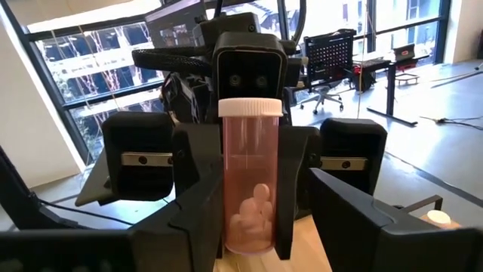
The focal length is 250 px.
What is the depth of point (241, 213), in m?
0.101
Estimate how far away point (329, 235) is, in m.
0.085
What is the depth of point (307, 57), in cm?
211.5
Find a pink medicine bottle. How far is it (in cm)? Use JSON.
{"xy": [250, 114], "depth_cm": 9.4}
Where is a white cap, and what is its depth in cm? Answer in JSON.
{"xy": [234, 106], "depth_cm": 9.5}
